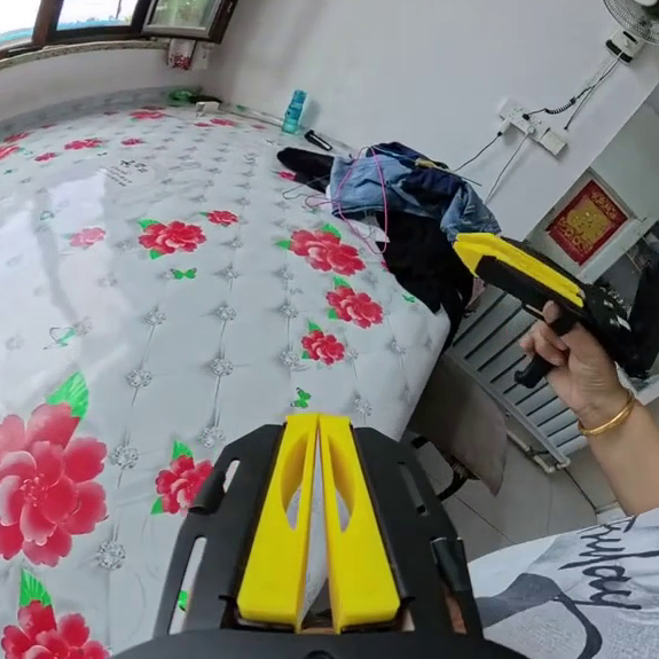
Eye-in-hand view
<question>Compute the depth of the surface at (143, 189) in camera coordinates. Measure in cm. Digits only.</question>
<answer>75.4</answer>
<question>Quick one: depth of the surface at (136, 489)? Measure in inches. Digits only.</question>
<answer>11.5</answer>
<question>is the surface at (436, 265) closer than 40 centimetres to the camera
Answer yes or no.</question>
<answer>no</answer>
